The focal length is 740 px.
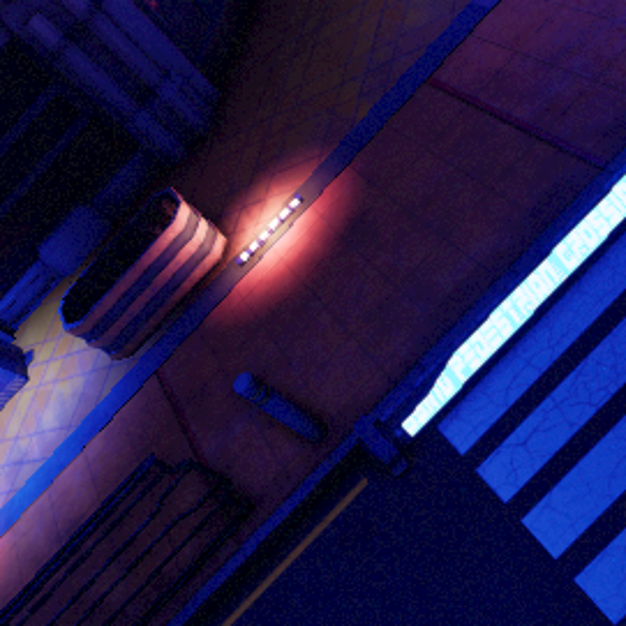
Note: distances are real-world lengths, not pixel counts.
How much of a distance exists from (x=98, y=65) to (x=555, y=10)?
689 cm

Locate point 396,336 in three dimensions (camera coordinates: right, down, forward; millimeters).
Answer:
(871, 263, 7461)

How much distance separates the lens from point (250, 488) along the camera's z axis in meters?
7.62

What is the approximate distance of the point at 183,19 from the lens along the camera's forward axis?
13695 millimetres

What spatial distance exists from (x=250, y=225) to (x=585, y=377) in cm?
585

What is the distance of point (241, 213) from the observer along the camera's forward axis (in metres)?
11.0

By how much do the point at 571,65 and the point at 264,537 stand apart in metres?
5.82

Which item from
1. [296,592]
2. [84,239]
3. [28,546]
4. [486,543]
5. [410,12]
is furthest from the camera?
[84,239]

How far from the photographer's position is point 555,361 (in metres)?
6.19

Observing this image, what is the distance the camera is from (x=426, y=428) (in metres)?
6.72

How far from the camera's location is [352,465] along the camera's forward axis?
7.08 meters

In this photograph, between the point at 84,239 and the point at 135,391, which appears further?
the point at 84,239

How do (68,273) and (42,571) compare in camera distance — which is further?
(68,273)

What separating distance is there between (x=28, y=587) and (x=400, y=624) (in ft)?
11.0

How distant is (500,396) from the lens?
6.38m

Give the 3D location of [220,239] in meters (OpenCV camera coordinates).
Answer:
(-1.10, -0.87, 10.59)

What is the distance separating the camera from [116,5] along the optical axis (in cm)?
1255

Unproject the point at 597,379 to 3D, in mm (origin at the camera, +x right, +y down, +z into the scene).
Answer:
(2353, 546, 5792)

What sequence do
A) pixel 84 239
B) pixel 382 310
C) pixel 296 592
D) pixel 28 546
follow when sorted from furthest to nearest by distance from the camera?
1. pixel 84 239
2. pixel 28 546
3. pixel 382 310
4. pixel 296 592

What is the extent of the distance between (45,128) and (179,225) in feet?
13.4

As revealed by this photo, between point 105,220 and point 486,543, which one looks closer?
point 486,543

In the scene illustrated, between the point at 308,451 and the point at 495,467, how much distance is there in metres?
2.09

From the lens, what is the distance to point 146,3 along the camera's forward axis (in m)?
13.2
